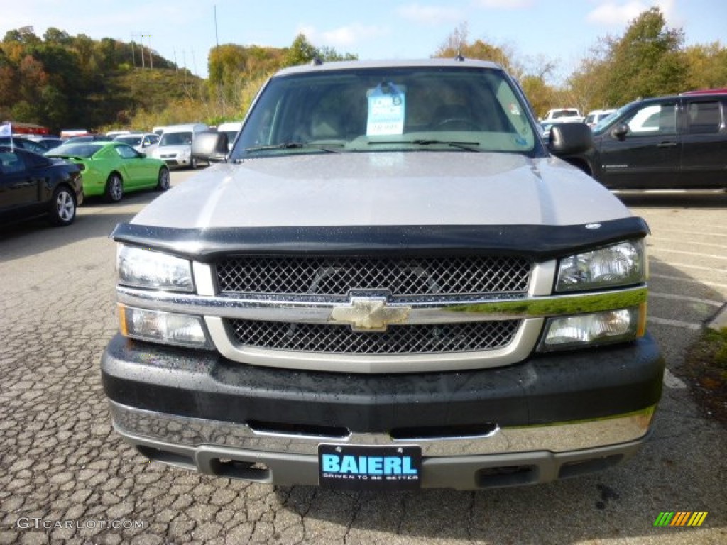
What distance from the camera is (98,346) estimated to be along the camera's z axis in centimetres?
452

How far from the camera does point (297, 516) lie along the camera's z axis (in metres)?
2.54

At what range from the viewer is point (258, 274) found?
208 centimetres

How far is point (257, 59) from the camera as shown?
72.8m

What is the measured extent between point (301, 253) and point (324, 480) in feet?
2.53

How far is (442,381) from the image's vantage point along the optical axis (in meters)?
2.01

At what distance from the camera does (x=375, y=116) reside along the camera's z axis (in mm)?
3539

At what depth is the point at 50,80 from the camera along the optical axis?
246ft

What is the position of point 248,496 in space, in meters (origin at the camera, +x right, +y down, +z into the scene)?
(-0.51, 1.00, 2.70)

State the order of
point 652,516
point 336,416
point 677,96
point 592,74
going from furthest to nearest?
point 592,74 → point 677,96 → point 652,516 → point 336,416

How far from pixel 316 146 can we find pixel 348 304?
1.68 m

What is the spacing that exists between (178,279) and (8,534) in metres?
1.36

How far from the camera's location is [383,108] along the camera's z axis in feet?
11.7

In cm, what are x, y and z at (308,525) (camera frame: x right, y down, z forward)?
(-23, 104, 248)

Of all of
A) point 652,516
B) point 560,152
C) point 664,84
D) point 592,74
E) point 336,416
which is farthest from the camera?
point 592,74

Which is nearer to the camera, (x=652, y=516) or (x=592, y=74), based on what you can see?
(x=652, y=516)

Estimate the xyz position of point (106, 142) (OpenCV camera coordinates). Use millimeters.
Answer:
(-6179, -3111, 14461)

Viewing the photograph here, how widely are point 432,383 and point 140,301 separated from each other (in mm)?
1093

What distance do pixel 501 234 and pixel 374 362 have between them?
604 millimetres

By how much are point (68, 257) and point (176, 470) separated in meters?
5.94

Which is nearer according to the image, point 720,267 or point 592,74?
point 720,267

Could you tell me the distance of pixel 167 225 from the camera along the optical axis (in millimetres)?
2234

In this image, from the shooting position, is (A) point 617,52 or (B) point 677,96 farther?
(A) point 617,52
